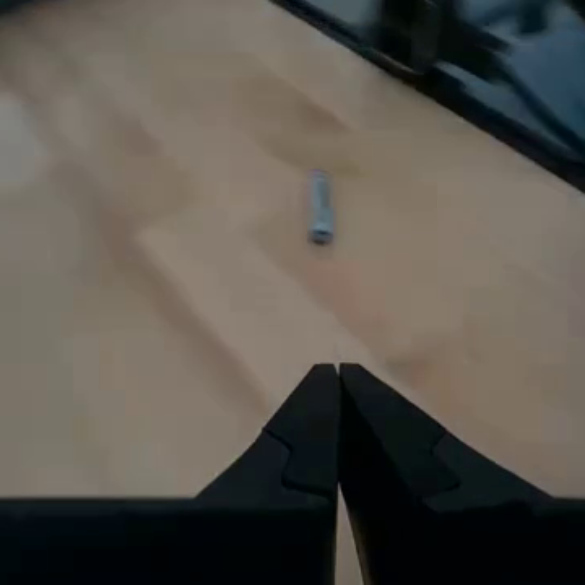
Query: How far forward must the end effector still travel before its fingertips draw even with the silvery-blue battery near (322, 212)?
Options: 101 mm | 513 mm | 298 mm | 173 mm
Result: 173 mm
